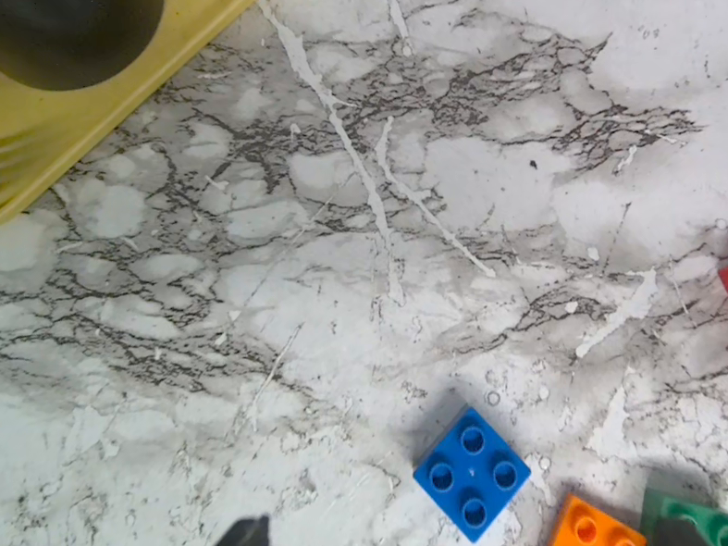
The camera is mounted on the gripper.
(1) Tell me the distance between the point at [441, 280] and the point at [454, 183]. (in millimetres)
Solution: About 38 millimeters apart.
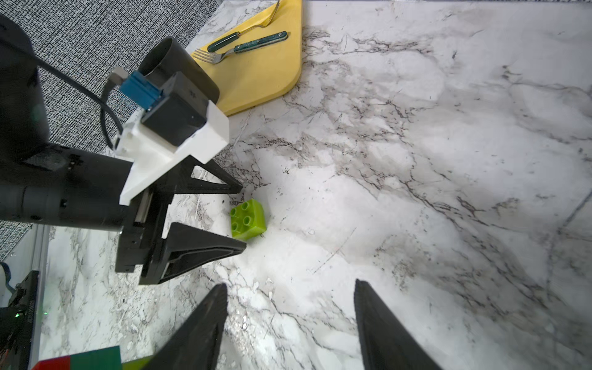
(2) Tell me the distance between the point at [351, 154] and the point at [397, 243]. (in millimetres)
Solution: About 89 millimeters apart.
